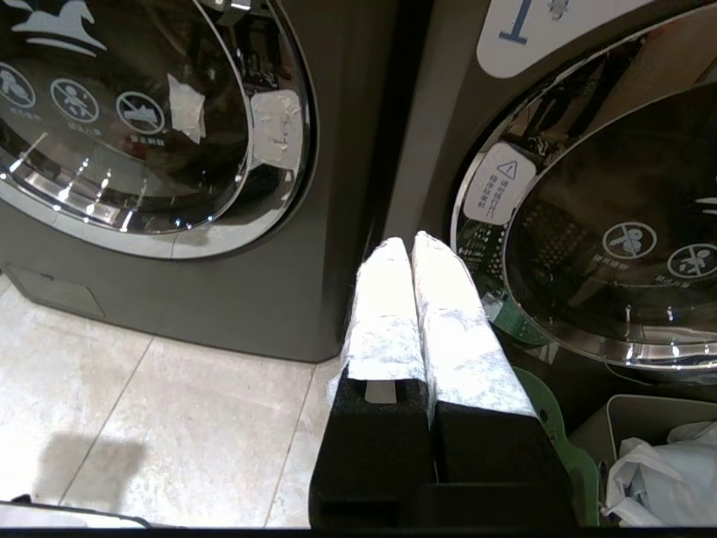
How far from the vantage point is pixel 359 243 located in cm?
72.3

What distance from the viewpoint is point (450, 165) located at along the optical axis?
507mm

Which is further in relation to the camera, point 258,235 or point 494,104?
point 258,235

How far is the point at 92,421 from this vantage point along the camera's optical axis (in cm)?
89.5

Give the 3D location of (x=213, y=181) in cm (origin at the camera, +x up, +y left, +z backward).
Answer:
(11.4, 18.8, -63.2)

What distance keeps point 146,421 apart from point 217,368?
15.7 centimetres

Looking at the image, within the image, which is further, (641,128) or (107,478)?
(107,478)

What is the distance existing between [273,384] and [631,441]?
2.083 ft

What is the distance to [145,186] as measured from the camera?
669 millimetres

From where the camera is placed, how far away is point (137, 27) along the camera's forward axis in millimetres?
487

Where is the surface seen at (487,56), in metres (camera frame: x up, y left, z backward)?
(0.180, -0.109, -0.406)

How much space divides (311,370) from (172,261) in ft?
1.233

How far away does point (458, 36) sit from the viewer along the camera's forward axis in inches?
16.07

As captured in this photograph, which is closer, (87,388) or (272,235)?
(272,235)

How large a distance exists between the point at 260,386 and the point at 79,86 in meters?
0.621

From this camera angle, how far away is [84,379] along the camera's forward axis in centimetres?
94.0

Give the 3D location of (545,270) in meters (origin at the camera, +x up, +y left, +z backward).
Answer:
(-0.001, -0.228, -0.584)

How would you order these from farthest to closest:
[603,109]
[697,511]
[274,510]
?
[274,510] > [697,511] > [603,109]

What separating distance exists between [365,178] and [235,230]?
0.205 meters

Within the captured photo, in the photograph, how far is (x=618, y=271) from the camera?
56.4 centimetres

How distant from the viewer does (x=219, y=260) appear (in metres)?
0.757

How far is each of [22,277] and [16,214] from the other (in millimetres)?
227

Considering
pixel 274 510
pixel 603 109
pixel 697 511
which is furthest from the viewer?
pixel 274 510
